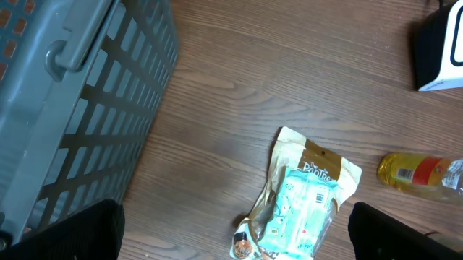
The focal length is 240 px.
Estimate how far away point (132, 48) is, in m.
0.212
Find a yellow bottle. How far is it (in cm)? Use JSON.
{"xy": [424, 173], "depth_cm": 31.1}
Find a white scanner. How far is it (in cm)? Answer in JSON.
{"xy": [441, 47], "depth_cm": 34.0}
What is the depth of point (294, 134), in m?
0.384
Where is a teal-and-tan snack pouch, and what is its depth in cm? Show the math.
Position in the image: (304, 195)
Endpoints: (260, 193), (330, 223)
Span in pixels = √((330 − 260)² + (223 − 193)²) = 76 px
True span ≈ 11.3 cm
Depth = focal length × true span ÷ span in pixels = 240 × 11.3 ÷ 76 = 35.7 cm
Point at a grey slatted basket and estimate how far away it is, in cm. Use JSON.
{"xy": [65, 108], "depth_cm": 14.0}
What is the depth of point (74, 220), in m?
0.073
